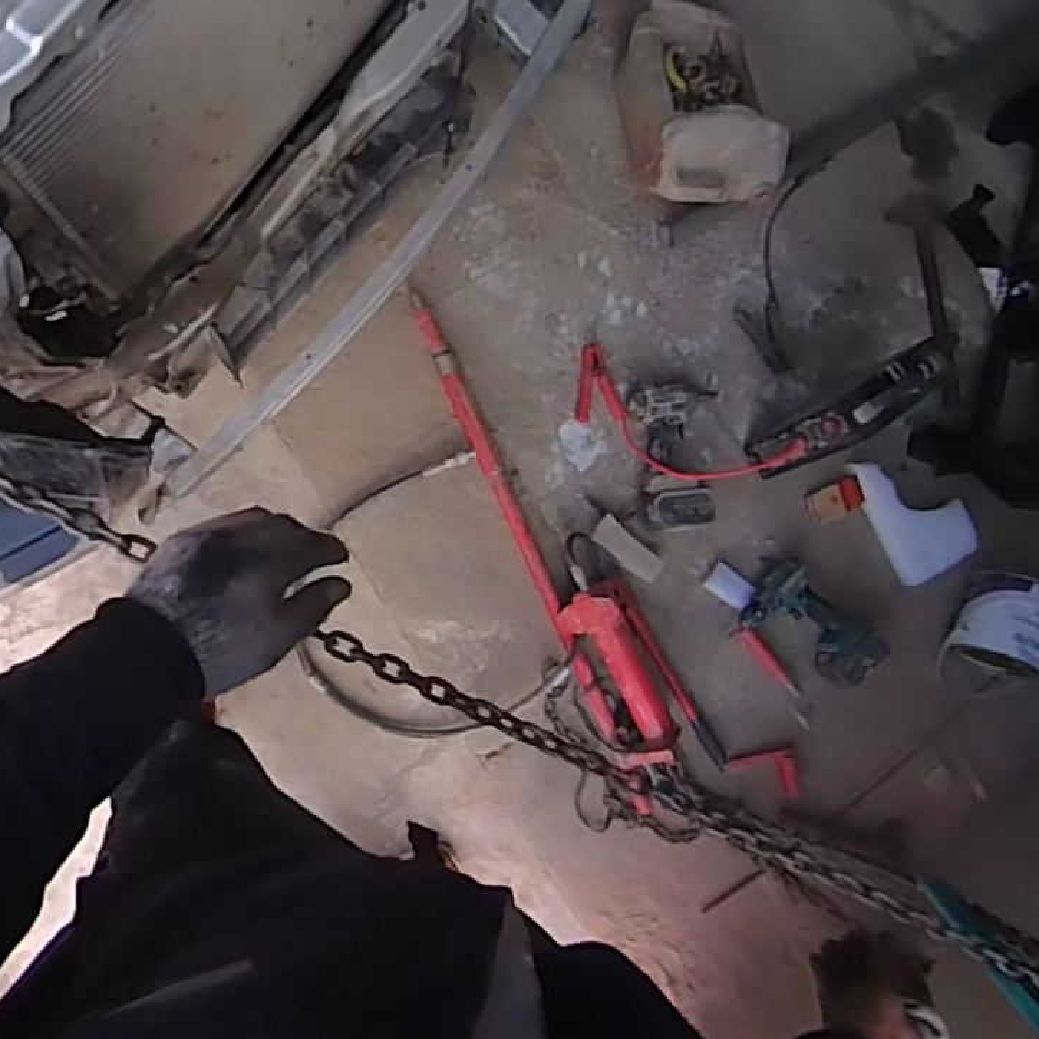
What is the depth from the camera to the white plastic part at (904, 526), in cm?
154.9
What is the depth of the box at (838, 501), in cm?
155.8
